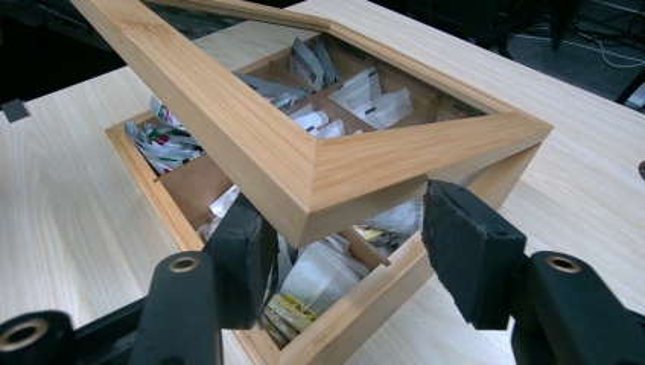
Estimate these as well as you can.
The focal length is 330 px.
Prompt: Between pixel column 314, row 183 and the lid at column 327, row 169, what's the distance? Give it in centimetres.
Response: 0.9

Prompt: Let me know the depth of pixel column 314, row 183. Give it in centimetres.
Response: 8.0

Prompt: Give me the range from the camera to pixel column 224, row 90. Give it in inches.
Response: 4.3

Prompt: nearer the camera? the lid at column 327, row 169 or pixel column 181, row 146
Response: lid at column 327, row 169

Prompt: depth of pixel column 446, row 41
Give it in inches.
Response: 18.6

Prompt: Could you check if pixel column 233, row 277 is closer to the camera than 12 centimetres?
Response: Yes

